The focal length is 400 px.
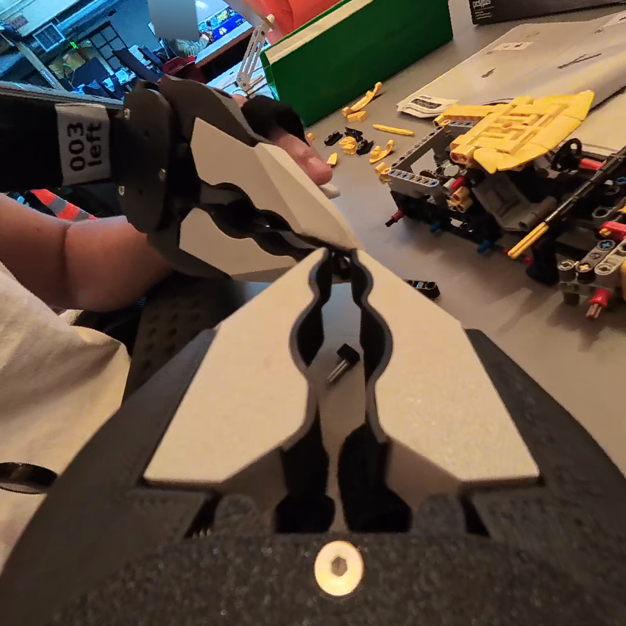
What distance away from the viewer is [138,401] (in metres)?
0.08

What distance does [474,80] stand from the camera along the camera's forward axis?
1.392ft

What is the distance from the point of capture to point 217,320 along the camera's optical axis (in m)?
0.32

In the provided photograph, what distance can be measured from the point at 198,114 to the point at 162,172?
0.116 ft

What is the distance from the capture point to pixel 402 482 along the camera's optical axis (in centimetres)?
7.1

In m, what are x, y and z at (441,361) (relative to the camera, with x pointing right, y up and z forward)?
(0.028, -0.010, 0.085)

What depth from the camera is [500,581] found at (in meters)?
0.05

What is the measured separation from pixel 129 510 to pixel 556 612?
5.9cm

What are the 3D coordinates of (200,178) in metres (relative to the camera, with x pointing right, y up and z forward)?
(-0.052, 0.064, 0.189)

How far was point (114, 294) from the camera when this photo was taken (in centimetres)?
42.4

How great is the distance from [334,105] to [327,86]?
0.03 m

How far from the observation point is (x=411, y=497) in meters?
0.07

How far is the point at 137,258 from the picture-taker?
1.321 ft

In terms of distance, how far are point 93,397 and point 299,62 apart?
49.9 centimetres

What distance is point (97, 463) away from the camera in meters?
0.07

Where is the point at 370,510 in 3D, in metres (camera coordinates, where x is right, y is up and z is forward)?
(0.026, -0.087, 0.180)

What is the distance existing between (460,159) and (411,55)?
47.3 cm
